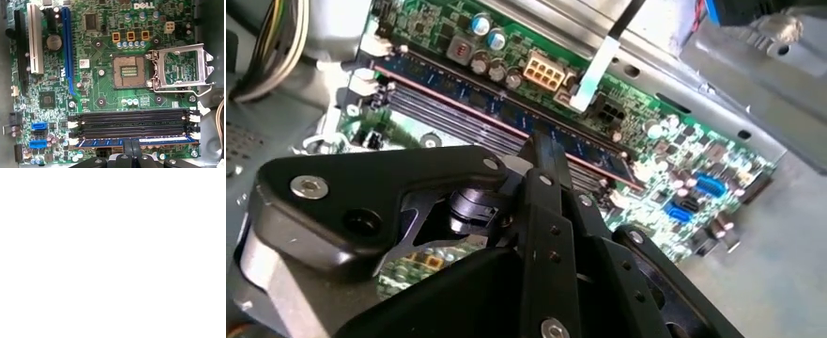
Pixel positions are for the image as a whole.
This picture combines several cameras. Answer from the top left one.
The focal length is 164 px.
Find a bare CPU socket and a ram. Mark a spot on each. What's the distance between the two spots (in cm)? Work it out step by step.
Bare CPU socket: at (129, 71), depth ≈ 21.1 cm
Ram: at (162, 139), depth ≈ 18.4 cm
Difference in the image plane ≈ 8.9 cm
Depth difference = 21.1 − 18.4 = 2.7 cm
Straight-line distance = √(difference in the image plane² + depth difference²) = √(8.9² + 2.7²) = 9.3 cm
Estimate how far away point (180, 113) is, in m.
0.21
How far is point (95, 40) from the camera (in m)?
0.21
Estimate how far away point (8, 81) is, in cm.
21.5
